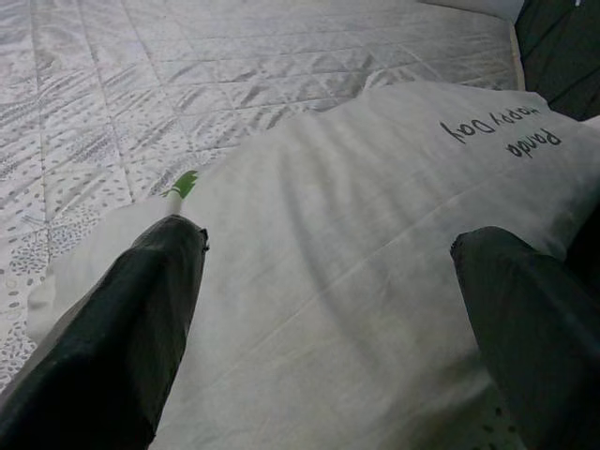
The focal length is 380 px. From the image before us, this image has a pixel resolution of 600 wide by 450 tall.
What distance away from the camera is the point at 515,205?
0.31m

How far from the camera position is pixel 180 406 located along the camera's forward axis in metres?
0.20

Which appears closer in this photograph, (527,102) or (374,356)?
(374,356)

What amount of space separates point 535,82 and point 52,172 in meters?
0.86

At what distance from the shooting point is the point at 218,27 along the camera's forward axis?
2.831ft

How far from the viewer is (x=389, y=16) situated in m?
1.00

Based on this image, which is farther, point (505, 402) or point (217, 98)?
point (217, 98)

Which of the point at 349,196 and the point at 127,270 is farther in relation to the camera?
the point at 349,196

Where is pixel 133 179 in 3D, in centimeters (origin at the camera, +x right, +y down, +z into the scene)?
(-22.3, -5.5, 50.8)

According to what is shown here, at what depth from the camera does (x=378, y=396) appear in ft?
0.65

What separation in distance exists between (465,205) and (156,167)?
409 millimetres

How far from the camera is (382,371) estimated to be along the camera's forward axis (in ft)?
0.68

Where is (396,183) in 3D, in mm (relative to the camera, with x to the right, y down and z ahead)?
(74, -29, 294)

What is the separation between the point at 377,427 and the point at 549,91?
717 millimetres

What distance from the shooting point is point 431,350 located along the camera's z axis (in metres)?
0.22

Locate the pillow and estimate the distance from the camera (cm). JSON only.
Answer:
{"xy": [356, 207], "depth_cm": 27.2}

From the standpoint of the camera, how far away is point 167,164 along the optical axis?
535 millimetres

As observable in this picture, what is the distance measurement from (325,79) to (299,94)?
0.08 metres
